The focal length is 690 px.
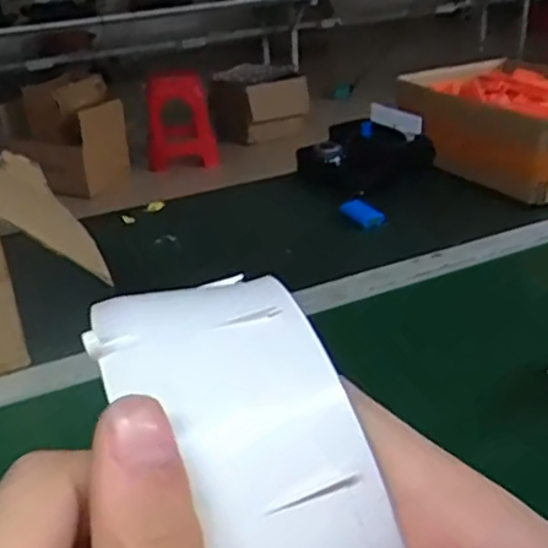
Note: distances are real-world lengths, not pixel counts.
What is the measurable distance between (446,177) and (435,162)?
39mm

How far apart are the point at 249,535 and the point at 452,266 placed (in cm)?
73.7

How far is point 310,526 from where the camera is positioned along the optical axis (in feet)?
0.47

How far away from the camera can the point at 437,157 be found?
3.822 feet

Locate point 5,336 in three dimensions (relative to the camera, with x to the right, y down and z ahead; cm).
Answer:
(-28.2, 6.6, 71.3)

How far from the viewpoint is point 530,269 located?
1.37 metres

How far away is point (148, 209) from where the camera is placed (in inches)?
43.52

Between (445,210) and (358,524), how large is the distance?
1055 millimetres

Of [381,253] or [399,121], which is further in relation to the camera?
[399,121]

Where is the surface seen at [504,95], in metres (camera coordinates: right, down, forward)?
(0.357, -0.277, 1.096)

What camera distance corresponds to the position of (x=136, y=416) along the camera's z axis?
132 millimetres

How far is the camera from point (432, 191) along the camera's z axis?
1157 millimetres

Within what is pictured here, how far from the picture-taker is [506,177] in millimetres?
1063

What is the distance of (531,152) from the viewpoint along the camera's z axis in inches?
39.18

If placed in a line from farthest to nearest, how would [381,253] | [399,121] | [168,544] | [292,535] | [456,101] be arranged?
1. [399,121]
2. [456,101]
3. [381,253]
4. [292,535]
5. [168,544]

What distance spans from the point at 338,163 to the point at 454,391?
51.3 cm

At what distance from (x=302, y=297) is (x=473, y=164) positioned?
468mm

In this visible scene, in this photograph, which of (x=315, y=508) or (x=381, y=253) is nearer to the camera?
(x=315, y=508)

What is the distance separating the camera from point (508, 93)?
1135 mm

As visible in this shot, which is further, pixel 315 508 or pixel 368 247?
pixel 368 247

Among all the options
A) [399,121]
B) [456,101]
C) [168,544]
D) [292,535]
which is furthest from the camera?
[399,121]

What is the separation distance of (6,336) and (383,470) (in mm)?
642

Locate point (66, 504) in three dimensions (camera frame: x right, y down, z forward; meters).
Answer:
(-0.038, 0.042, 0.122)
